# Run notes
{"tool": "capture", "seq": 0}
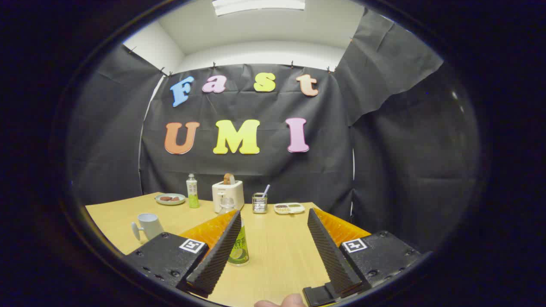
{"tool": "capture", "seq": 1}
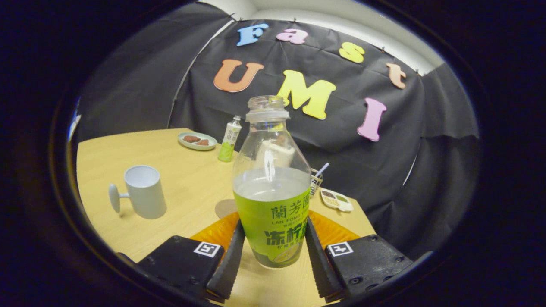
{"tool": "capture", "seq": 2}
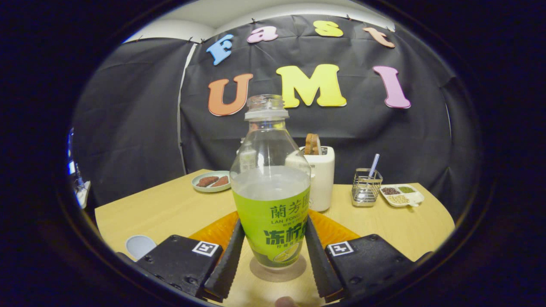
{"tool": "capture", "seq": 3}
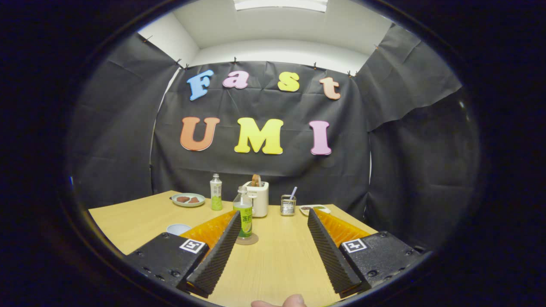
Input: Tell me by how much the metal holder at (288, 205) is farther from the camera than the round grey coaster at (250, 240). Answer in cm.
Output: about 29.3 cm
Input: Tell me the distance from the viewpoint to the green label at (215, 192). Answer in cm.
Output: about 63.4 cm
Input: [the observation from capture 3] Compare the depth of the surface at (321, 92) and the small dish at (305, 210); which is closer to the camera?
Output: the small dish at (305, 210)
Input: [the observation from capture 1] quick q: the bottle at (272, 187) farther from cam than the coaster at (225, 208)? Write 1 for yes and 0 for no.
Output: 0
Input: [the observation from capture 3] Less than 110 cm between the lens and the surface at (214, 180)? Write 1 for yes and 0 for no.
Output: 1
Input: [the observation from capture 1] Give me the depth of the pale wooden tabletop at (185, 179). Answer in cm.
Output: about 35.1 cm
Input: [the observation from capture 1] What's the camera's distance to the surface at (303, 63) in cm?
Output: about 65.1 cm
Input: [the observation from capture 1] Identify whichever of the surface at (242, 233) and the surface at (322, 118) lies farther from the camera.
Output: the surface at (322, 118)
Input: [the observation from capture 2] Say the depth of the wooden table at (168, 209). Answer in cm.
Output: about 31.1 cm
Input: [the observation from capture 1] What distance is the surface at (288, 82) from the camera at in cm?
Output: about 68.9 cm
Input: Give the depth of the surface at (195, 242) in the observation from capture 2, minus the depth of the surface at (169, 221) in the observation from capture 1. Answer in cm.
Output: -11.5 cm
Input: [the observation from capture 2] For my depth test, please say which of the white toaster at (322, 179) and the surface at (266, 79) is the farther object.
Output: the surface at (266, 79)
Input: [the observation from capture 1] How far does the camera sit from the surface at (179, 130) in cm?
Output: about 77.7 cm
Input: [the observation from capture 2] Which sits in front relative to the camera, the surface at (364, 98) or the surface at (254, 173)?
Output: the surface at (254, 173)
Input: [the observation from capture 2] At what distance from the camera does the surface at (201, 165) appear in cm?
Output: about 82.8 cm
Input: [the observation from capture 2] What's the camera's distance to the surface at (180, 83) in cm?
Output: about 77.7 cm
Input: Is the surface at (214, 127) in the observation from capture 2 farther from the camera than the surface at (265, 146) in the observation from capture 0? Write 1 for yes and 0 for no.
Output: 0
